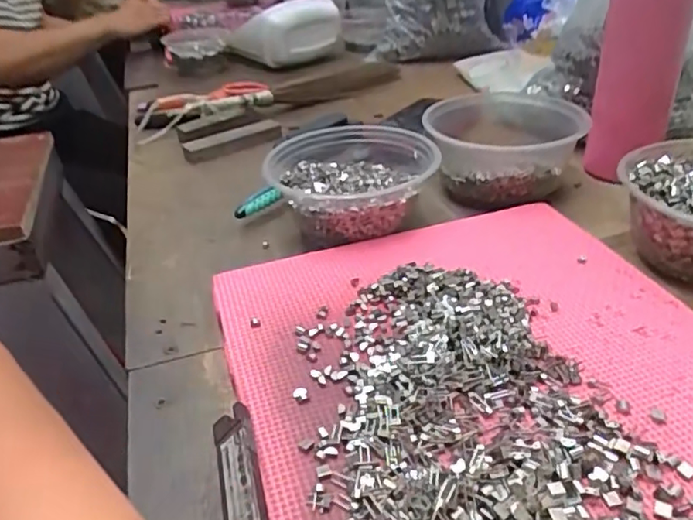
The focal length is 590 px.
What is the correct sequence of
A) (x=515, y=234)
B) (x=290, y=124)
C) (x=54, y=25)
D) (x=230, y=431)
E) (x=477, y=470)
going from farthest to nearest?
(x=54, y=25) > (x=290, y=124) > (x=515, y=234) > (x=230, y=431) > (x=477, y=470)

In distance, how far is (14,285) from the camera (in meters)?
0.653

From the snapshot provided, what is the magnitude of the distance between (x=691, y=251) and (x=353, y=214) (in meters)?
0.222

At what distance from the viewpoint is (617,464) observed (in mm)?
260

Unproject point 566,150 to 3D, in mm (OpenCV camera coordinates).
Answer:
(179, -89, 477)

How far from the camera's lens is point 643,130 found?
1.689 feet

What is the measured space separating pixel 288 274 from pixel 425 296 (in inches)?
4.00

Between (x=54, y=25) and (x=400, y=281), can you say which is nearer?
(x=400, y=281)

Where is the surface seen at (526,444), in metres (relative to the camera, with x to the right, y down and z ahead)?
(0.084, 0.086, 0.272)

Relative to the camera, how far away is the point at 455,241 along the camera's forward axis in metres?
0.450

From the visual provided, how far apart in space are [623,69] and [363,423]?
38.6cm

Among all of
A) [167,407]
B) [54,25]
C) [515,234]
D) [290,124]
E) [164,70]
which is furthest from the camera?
[54,25]

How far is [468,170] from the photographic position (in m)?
0.494

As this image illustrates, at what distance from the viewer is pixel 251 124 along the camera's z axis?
67.8 cm

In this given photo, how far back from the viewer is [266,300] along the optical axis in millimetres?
381

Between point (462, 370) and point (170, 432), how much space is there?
0.526 feet

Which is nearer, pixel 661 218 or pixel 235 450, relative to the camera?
pixel 235 450

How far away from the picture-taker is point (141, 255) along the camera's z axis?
0.474 m

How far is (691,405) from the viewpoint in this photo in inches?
11.43

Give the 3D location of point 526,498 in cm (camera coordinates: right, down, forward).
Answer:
(7.5, 9.9, 24.4)

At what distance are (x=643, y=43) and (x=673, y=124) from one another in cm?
12.0

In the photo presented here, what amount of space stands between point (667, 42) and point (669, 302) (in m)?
0.232

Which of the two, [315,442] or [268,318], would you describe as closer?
[315,442]
